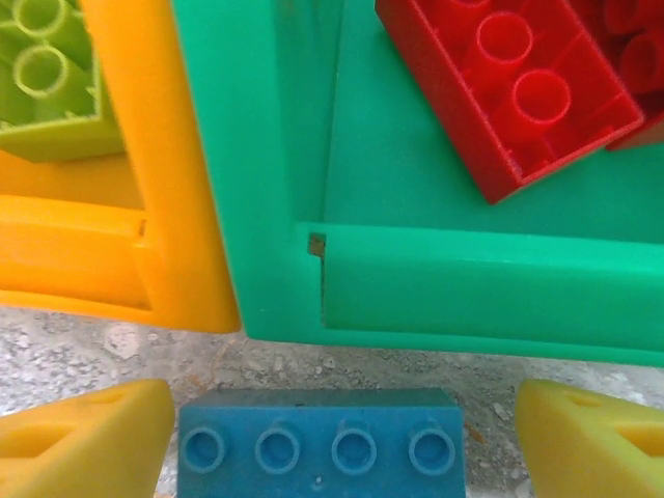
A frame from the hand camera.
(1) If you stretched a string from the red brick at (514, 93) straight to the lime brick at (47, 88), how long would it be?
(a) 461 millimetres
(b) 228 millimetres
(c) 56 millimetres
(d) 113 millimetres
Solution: d
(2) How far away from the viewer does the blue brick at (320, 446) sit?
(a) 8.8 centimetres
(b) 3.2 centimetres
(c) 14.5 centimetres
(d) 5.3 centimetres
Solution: a
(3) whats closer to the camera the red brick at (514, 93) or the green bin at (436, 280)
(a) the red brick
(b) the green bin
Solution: b
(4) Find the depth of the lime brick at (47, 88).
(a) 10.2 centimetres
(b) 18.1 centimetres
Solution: a
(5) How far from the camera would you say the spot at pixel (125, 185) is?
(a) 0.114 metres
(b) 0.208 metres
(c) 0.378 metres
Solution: a
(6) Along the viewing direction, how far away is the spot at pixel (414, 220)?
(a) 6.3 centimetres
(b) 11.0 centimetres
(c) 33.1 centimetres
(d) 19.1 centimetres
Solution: b
